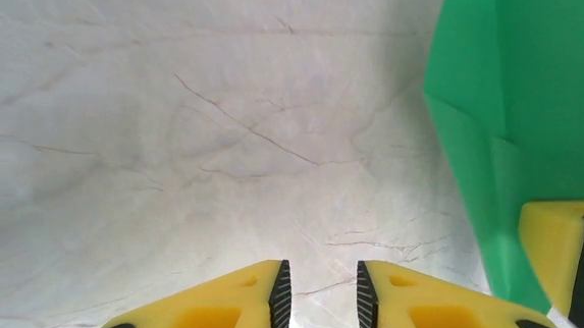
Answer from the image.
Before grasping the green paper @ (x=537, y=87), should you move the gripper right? yep
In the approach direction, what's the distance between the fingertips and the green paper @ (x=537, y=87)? 7.0 centimetres
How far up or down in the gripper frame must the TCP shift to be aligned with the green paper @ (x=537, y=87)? 2.2 centimetres up
